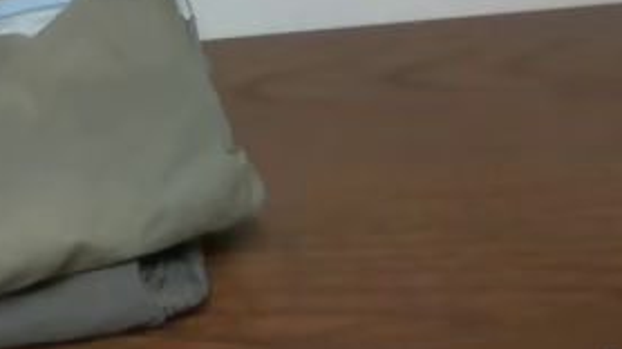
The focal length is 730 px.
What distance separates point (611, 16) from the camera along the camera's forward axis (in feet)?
2.087

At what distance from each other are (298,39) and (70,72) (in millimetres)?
266

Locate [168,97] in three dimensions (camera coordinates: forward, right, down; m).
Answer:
(0.355, -0.071, -0.039)

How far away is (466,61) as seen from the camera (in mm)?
569

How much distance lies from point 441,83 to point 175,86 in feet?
0.785

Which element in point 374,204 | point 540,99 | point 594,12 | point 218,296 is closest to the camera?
point 218,296

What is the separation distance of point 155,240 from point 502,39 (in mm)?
394

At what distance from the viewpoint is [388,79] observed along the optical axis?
0.545 meters

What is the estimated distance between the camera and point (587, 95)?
522 mm

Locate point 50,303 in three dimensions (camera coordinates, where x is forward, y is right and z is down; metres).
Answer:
(0.304, -0.112, 0.055)

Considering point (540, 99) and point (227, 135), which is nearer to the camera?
point (227, 135)

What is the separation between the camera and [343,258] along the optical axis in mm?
378

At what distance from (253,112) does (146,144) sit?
0.182 meters

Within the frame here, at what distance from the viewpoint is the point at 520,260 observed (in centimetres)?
37.8

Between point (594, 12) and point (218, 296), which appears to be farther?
point (594, 12)

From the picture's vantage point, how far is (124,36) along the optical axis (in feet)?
1.290

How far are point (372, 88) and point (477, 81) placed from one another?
77 millimetres

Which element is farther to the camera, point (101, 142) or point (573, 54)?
point (573, 54)

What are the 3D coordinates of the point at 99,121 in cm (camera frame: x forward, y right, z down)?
(34.2, -10.3, -2.6)

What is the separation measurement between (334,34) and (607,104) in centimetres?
21.8

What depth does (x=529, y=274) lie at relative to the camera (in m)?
0.370

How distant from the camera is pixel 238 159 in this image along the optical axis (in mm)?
324

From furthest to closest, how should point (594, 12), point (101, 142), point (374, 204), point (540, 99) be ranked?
point (594, 12) → point (540, 99) → point (374, 204) → point (101, 142)
